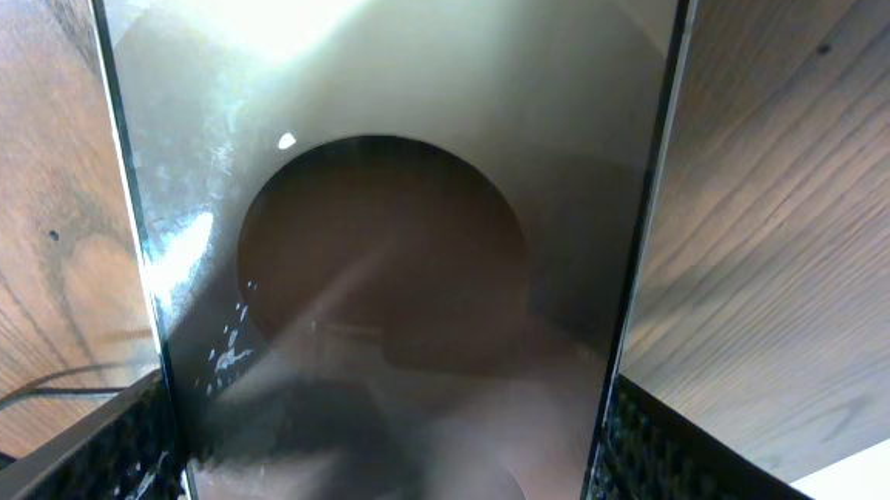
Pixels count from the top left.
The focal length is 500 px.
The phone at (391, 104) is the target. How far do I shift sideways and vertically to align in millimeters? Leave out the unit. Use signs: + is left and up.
[0, 55]
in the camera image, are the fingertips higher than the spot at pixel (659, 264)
no
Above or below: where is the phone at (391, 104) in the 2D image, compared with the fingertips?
above
